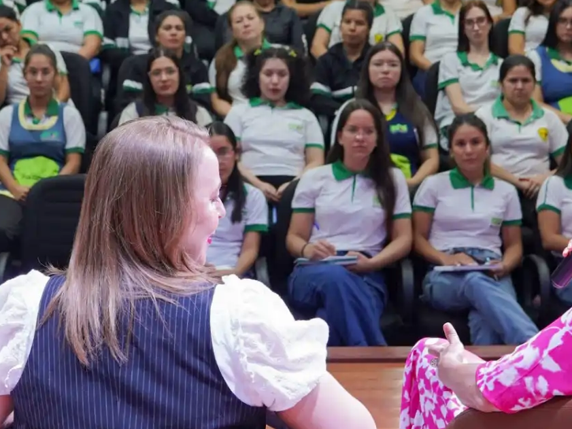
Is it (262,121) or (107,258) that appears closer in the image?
(107,258)

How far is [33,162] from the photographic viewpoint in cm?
472

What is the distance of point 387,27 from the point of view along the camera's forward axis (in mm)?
5723

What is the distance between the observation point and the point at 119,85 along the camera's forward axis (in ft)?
17.2

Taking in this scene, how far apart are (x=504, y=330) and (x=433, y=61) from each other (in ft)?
6.36

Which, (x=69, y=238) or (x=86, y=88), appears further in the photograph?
(x=86, y=88)

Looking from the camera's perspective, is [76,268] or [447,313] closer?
[76,268]

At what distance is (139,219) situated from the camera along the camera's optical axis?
4.93 feet

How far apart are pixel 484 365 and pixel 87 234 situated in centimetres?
59

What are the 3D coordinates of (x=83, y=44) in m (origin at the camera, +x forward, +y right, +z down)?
(5.58, -0.92, -0.78)

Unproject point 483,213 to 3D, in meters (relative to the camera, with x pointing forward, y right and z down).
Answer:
(4.41, 0.68, -0.01)

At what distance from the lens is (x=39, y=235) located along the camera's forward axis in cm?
415

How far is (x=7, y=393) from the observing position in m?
1.50

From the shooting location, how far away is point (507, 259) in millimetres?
4348

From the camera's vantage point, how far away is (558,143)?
4.89m

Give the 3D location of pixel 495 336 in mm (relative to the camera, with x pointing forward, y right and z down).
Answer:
(4087, 670, 393)

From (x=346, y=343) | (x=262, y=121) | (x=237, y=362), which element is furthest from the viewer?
(x=262, y=121)

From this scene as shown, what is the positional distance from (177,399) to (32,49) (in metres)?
3.50

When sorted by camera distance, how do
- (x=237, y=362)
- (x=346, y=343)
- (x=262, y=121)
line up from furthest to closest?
(x=262, y=121) > (x=346, y=343) > (x=237, y=362)

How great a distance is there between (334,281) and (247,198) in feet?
1.54

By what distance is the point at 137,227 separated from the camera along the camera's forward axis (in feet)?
4.93

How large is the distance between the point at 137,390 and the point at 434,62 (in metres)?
4.17

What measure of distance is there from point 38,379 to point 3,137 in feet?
11.2
